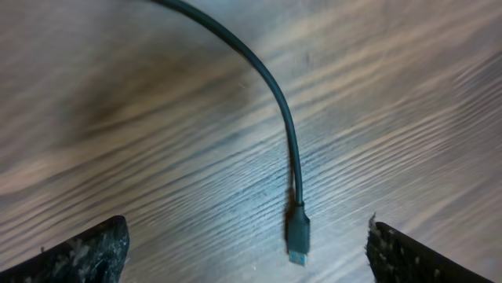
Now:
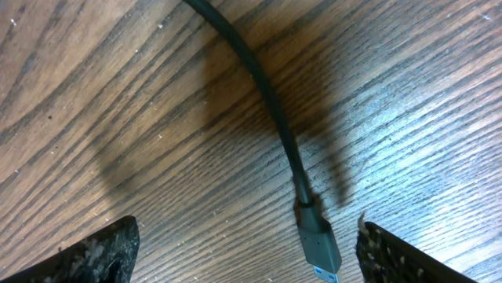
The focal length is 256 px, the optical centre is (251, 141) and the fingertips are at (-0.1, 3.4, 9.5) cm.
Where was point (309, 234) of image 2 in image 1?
[298, 226]
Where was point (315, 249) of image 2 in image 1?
[298, 237]
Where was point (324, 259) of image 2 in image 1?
[301, 245]
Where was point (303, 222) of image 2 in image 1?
[295, 217]
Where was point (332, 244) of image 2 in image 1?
[309, 233]
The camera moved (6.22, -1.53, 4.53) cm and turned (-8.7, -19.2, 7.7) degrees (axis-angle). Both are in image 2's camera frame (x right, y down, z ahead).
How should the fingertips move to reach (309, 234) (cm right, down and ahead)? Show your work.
Match in image 1: (298, 226)
Lens distortion: small
Corrected for the turn = (298, 226) rotated by (8.7, 19.2, -7.7) degrees = (402, 179)
Shift in x = 402 - 309 = 93 px
Pixels from centre = 402 - 251 = 151 px
Depth = (focal length · move right - pixels from centre · move ahead) / shift = (256 · 6.22 - 151 · 4.53) / 93 = (1592.32 - 684.03) / 93 = 908.29 / 93 = 9.8 cm
Right of the camera = (x - centre x) · depth / focal length = (309 - 251) · 9.8 / 256 = 2.2 cm
Down from the camera = (y - centre y) · depth / focal length = (234 - 141) · 9.8 / 256 = 3.6 cm
From the fingertips = (right, down, depth) - fingertips = (2.2, 3.6, 9.8) - (-0.1, 3.4, 9.5) = (2.3, 0.2, 0.3) cm
If I closed now, would that point be between the fingertips? maybe
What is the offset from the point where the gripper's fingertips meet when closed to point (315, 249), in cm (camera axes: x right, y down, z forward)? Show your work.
Match in image 1: (298, 237)
Lens distortion: small
Corrected for the turn = (298, 237) rotated by (8.7, 19.2, -7.7) degrees = (403, 191)
Shift in x = 403 - 315 = 88 px
Pixels from centre = 403 - 251 = 152 px
Depth = (focal length · move right - pixels from centre · move ahead) / shift = (256 · 6.22 - 152 · 4.53) / 88 = (1592.32 - 688.56) / 88 = 903.76 / 88 = 10.3 cm
Right of the camera = (x - centre x) · depth / focal length = (315 - 251) · 10.3 / 256 = 2.6 cm
Down from the camera = (y - centre y) · depth / focal length = (249 - 141) · 10.3 / 256 = 4.3 cm
From the fingertips = (right, down, depth) - fingertips = (2.6, 4.3, 10.3) - (-0.1, 3.4, 9.5) = (2.7, 0.9, 0.8) cm
If I closed now, would that point be between the fingertips? maybe
